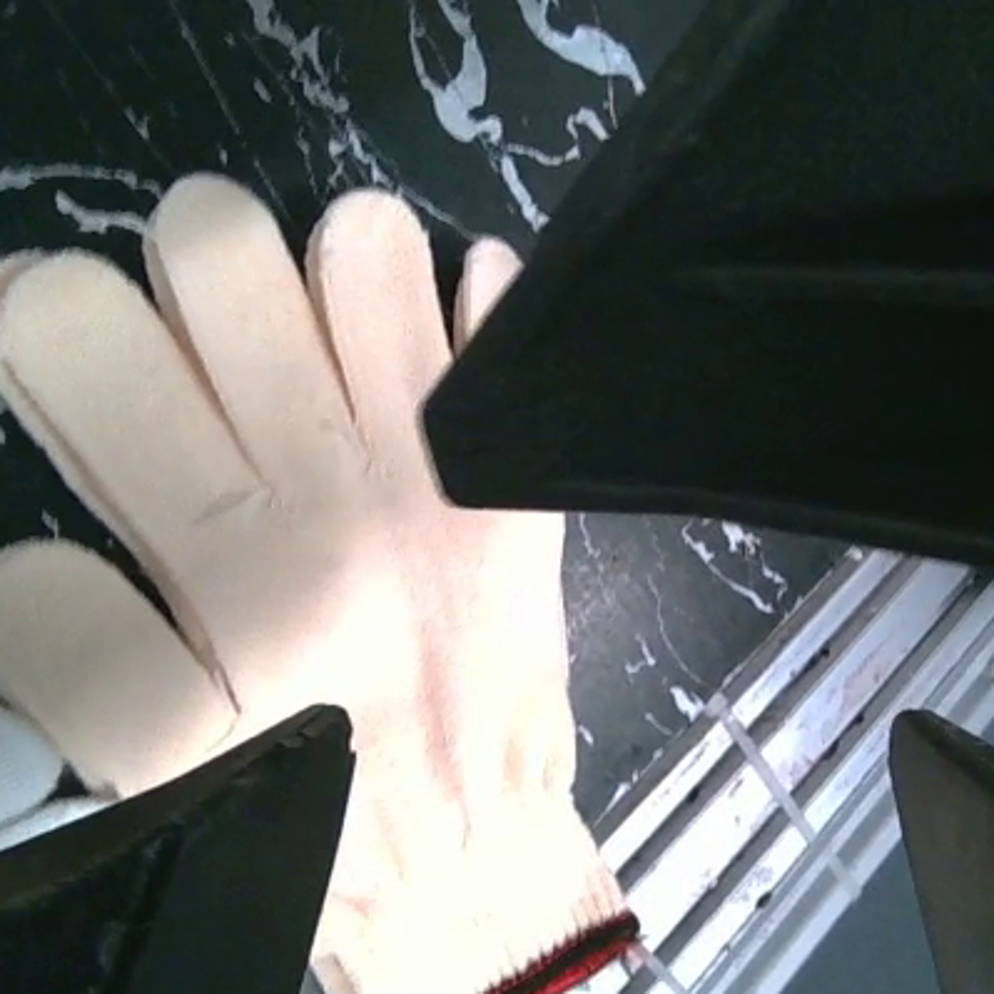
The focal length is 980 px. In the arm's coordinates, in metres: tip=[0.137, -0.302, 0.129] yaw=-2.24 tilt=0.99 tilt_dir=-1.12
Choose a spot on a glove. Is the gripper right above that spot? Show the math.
Glove: pixel (235, 429)
Spot straight below the gripper: (389, 678)
Offset right in the image ≈ -0.035 m
Offset up in the image ≈ 0.057 m
Image right, in the arm's axes = (cos(yaw), sin(yaw)) = (cos(-2.24), sin(-2.24)) = (-0.620, -0.784)
Image up, in the arm's axes = (-sin(yaw), cos(yaw)) = (0.784, -0.620)
Move = offset right * image right + offset up * image up = -0.035 * (-0.620, -0.784) + 0.057 * (0.784, -0.620) = (0.066, -0.008) m
Goal = tip + move = (0.137, -0.302) + (0.066, -0.008) = (0.203, -0.310) m
Distance to move = sqrt(0.066^2 + (-0.008)^2) = 0.066 m
Lined up (within 0.02 m)? 0.066 >= 0.02, so no
